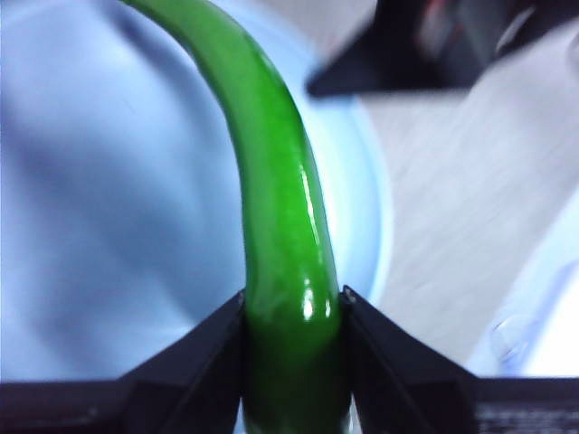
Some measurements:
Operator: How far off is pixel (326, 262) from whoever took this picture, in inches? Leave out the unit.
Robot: 5.2
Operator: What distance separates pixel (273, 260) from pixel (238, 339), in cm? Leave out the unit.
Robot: 2.6
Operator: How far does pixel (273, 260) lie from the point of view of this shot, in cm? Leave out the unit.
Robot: 12.7
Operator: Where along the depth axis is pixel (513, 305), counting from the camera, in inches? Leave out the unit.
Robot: 12.9
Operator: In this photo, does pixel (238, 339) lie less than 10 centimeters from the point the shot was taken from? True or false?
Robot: False
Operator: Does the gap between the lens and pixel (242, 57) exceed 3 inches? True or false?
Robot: True
